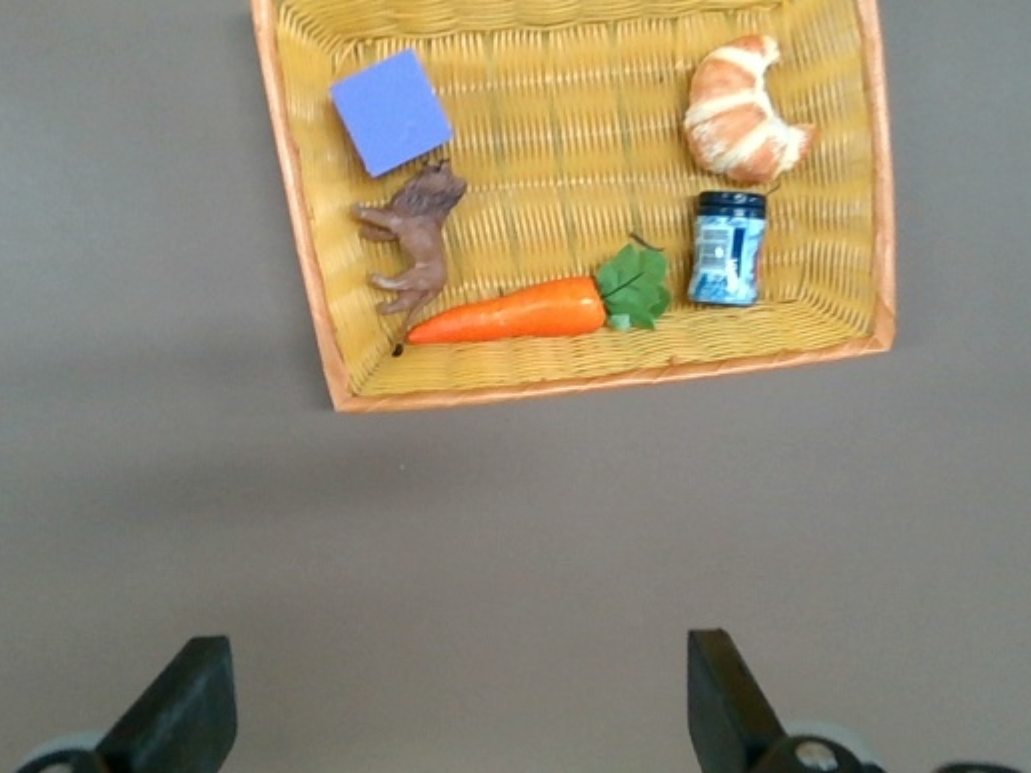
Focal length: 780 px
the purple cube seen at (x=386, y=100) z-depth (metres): 0.484
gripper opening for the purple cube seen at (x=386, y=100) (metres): 0.060
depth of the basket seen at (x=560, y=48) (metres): 0.543
